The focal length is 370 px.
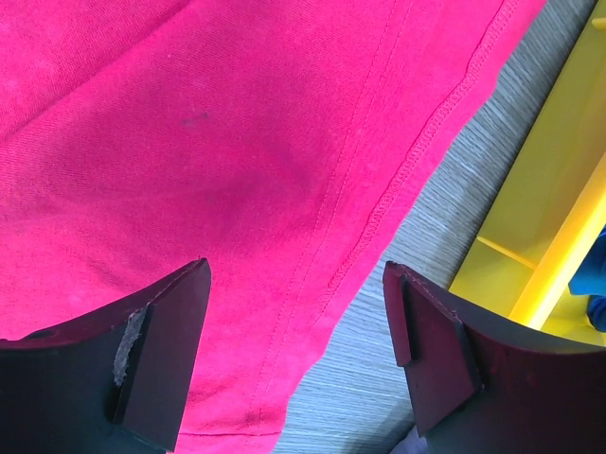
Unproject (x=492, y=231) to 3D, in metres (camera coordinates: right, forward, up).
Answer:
(0.111, 0.218, -0.003)

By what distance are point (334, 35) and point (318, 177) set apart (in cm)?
5.9

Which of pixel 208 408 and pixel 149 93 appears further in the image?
pixel 208 408

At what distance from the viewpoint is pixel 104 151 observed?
13.4cm

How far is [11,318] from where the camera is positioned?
141 mm

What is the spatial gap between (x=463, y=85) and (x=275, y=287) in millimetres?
137

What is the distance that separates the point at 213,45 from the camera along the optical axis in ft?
0.443

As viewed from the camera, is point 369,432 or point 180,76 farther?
point 369,432

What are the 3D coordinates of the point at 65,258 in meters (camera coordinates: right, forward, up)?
(-0.094, 0.144, -0.013)

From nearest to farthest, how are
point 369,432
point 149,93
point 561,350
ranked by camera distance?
1. point 561,350
2. point 149,93
3. point 369,432

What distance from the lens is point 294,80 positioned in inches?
5.98

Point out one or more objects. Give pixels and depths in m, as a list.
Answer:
- shirt (237, 170): 0.156 m

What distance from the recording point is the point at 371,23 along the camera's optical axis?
153mm

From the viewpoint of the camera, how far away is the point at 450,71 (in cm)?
17.8

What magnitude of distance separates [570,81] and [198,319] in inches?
8.73

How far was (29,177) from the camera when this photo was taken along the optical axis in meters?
0.130

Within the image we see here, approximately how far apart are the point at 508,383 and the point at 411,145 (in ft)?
0.454

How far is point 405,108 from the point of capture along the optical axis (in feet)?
0.575
